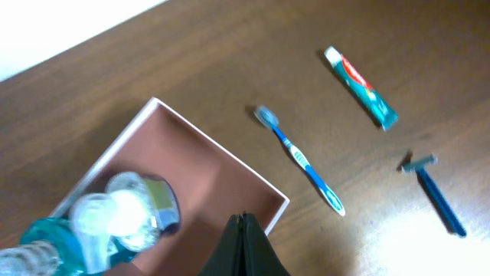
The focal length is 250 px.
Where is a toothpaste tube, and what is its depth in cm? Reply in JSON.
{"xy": [383, 112], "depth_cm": 36.6}
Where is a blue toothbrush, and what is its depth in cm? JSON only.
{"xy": [264, 115], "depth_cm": 35.8}
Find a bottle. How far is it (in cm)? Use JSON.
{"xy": [47, 256], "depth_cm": 19.3}
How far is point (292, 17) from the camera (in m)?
0.42
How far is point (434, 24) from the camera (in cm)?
41.2
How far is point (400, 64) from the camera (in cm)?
39.6
